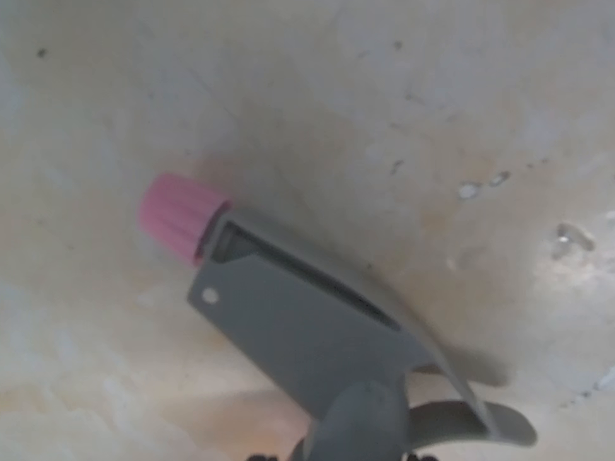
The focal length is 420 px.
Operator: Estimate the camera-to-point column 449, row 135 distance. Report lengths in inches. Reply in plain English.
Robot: 3.1 inches.
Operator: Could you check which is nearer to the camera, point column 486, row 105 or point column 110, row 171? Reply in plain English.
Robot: Point column 486, row 105.
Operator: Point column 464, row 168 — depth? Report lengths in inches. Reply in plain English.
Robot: It's 3.2 inches away.
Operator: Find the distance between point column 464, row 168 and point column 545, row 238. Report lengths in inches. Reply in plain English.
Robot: 0.8 inches
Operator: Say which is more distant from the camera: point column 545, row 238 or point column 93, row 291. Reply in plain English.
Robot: Point column 93, row 291 is the farther one.
